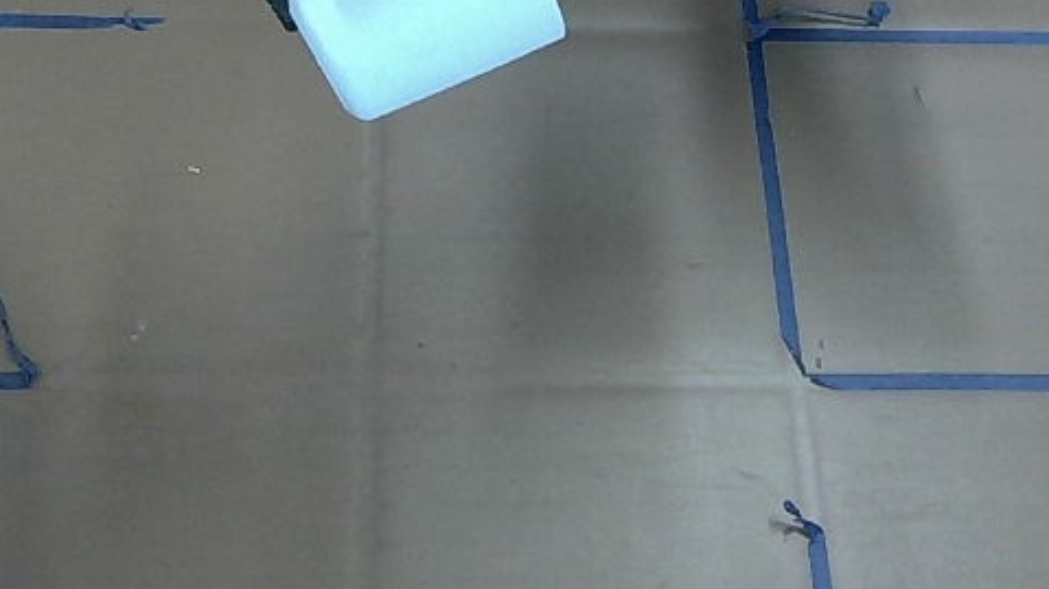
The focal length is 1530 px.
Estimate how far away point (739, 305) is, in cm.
88.6
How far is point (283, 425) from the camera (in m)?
0.835
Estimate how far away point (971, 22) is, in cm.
99.2
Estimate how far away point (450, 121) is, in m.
0.938
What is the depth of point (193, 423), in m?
0.834
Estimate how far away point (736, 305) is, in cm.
88.6
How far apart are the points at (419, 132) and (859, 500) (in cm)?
33.4
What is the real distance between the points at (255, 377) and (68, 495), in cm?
11.6
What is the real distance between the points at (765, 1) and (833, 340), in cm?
23.8
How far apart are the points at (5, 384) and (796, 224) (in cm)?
46.3
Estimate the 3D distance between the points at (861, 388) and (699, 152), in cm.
17.4
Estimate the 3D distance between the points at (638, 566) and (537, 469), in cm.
7.4
